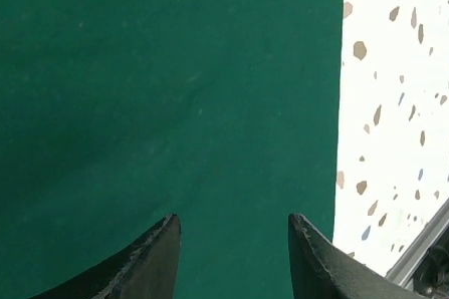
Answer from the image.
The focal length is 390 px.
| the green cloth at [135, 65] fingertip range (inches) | 4 |
